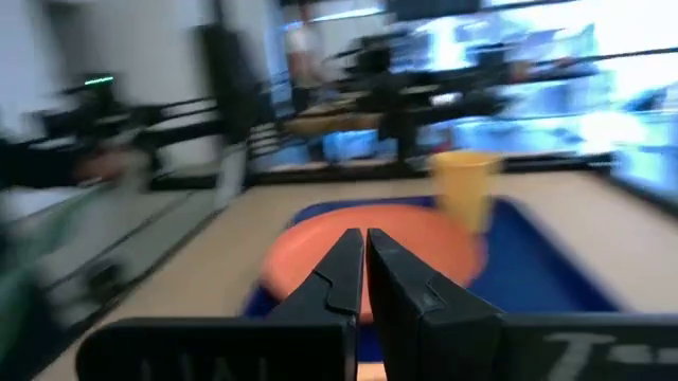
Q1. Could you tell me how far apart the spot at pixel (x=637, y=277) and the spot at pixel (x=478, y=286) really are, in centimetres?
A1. Roughly 18.5cm

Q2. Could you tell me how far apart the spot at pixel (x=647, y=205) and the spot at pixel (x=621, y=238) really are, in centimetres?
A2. Roughly 14.7cm

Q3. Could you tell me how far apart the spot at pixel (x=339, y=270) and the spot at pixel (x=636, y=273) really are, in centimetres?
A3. Roughly 49.3cm

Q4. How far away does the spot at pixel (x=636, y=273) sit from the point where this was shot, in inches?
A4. Roughly 16.0in

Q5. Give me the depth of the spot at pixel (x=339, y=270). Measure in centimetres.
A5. Roughly 7.5cm

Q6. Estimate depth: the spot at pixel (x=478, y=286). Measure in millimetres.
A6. Roughly 405mm

